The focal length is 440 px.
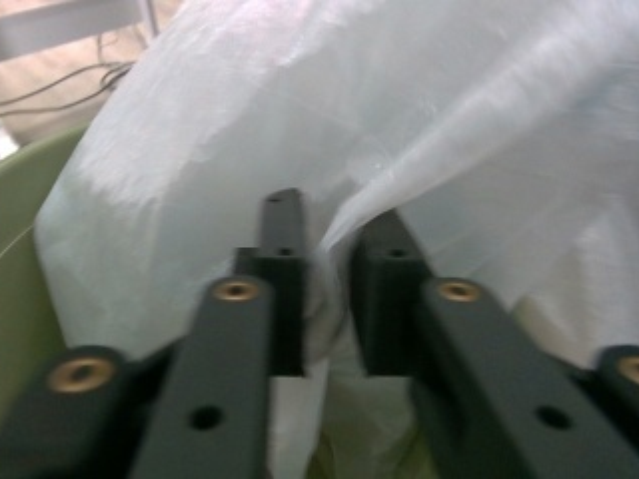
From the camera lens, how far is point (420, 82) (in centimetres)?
11.4

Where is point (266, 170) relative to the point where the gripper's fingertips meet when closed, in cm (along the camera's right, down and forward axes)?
(-1.4, -1.5, 1.6)

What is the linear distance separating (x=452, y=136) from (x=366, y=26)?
0.041m

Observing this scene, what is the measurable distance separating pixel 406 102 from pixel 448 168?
2.2 cm

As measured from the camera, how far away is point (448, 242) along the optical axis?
120 millimetres

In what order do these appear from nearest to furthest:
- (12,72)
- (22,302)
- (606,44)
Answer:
(606,44) < (22,302) < (12,72)

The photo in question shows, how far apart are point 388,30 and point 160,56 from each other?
89 mm

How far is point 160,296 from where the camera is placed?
0.129 metres

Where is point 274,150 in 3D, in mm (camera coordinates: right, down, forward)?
(-13, -25, 123)

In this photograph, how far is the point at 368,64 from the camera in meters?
0.119

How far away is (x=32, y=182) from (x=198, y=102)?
10.8cm

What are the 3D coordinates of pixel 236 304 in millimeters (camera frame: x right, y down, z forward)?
(-13, 10, 68)

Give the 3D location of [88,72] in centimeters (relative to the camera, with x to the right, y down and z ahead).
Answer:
(-110.4, -79.9, 201.0)

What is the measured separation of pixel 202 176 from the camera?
0.126 metres

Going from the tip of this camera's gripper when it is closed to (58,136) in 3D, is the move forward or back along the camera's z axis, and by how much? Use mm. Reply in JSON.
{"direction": "forward", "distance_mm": 88}

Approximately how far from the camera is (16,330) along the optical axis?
182 mm

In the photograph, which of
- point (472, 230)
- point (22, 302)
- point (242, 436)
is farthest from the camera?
point (22, 302)

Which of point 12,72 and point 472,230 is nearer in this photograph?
point 472,230

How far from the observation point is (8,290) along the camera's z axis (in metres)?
0.183

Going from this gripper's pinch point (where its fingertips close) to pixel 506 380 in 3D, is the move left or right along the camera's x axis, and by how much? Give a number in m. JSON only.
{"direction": "right", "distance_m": 0.023}

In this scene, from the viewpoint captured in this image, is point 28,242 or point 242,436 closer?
point 242,436

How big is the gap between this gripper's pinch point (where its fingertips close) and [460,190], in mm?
42

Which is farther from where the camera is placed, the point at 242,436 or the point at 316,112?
the point at 316,112

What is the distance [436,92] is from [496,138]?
0.019 metres

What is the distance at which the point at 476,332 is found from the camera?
62 mm

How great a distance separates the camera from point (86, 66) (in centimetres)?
205.3
